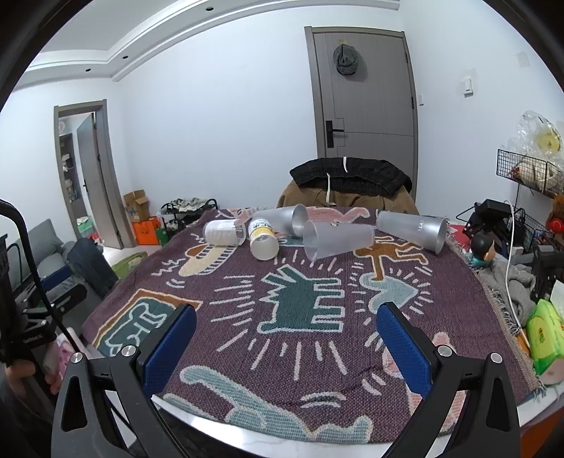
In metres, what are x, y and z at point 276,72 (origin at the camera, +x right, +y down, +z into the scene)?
(-0.079, -1.453, 1.440)

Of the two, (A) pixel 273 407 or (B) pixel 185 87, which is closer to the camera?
(A) pixel 273 407

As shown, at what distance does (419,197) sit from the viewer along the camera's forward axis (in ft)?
5.270

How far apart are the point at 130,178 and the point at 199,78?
1.548 metres

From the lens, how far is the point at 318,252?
0.431 m

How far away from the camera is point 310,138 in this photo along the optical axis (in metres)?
1.681

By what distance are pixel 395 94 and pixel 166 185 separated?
2481 mm

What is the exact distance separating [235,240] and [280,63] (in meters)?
1.743

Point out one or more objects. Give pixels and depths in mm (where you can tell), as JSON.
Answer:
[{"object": "clear cup", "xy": [336, 239]}, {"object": "patterned desk", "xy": [299, 356], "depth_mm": 259}]

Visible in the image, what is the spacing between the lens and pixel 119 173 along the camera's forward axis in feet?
7.163

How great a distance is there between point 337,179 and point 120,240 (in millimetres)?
3038

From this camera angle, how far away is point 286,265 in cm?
45.9

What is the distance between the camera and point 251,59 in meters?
1.401

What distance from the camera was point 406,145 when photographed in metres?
1.516

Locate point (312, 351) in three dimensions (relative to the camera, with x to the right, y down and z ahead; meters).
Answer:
(0.036, 0.146, 0.263)

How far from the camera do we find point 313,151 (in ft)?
5.671

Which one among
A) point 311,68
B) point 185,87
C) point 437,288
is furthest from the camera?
point 185,87

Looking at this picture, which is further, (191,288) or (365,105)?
(365,105)
